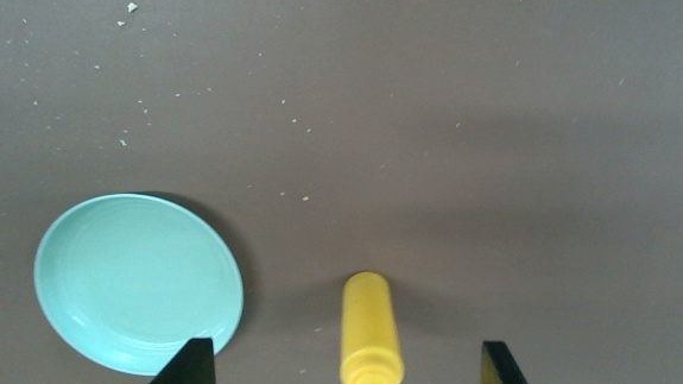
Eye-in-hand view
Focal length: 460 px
> Quick one: lateral offset from the jaws to the yellow squeeze bottle? Answer in a sentence.
I need to move sideways to line up with the yellow squeeze bottle, and the move is 3 millimetres to the right.
> how far ahead along the gripper direction is the mint-green plate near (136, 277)
Answer in a sentence.
The gripper's remaining advance to be level with the mint-green plate is 299 millimetres.
> Is the mint-green plate sitting left or right of the fingertips? Answer in a sentence.
To bring the tool in line with the mint-green plate, nudge it left.
